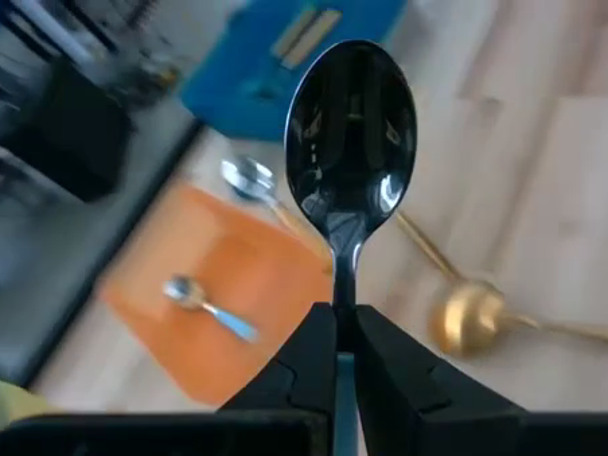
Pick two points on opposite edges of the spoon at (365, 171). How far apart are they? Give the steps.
Real span ≈ 3.0 cm
Edges: (287, 171), (412, 171)
Apparent span = 412 - 287 = 125 px
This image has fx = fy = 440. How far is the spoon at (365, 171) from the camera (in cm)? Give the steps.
Distance = focal length · real span / apparent span = 440 · 3.0 / 125 = 10.6 cm
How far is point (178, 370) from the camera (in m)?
0.350
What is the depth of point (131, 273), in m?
0.399
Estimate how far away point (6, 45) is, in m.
3.020
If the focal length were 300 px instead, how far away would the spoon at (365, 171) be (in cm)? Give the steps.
Distance = focal length · real span / apparent span = 300 · 3.0 / 125 = 7.2 cm
